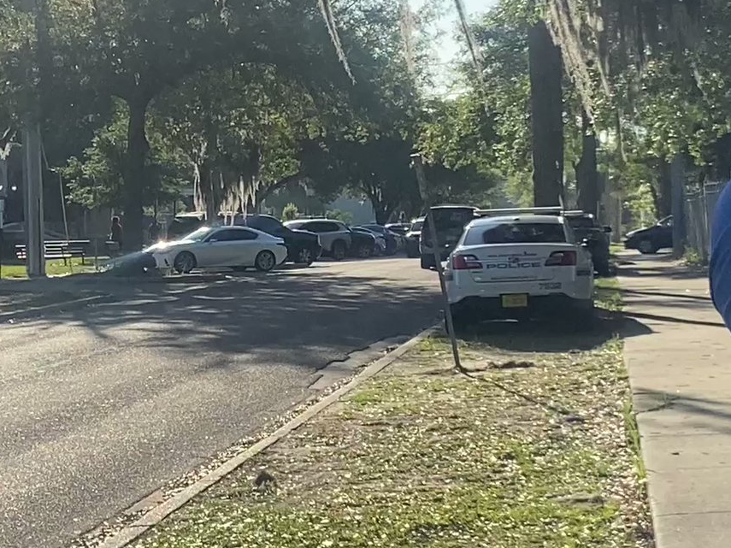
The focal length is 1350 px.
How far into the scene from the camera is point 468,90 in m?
27.2

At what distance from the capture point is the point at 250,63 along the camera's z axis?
105ft

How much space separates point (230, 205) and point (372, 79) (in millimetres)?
29454

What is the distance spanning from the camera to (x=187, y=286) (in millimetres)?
28638

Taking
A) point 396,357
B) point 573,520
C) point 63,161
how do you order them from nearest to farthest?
point 573,520 → point 396,357 → point 63,161

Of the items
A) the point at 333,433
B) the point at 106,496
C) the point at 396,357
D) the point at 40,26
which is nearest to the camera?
the point at 106,496

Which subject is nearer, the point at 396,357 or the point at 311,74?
the point at 396,357

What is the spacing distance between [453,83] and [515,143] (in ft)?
73.5

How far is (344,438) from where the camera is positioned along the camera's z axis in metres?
9.19

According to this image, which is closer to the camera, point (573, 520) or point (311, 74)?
point (573, 520)

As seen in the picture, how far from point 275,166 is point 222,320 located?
127ft

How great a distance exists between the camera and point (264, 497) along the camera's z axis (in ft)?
24.8

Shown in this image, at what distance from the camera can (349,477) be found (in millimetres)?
7955

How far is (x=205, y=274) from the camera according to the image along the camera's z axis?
112 ft

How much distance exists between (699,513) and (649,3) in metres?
3.67

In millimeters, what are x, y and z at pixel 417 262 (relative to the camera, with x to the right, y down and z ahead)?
(1577, -362, 40859)

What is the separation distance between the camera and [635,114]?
15.7m

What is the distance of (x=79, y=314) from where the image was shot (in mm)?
21428

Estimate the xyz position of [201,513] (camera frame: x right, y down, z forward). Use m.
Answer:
(-0.87, 1.27, 7.20)

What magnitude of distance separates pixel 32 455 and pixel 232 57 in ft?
75.8

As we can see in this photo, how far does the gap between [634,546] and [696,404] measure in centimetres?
391

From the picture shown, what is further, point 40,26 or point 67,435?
point 40,26

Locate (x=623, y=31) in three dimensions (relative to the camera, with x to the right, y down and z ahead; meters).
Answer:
(1.68, -1.58, 8.79)
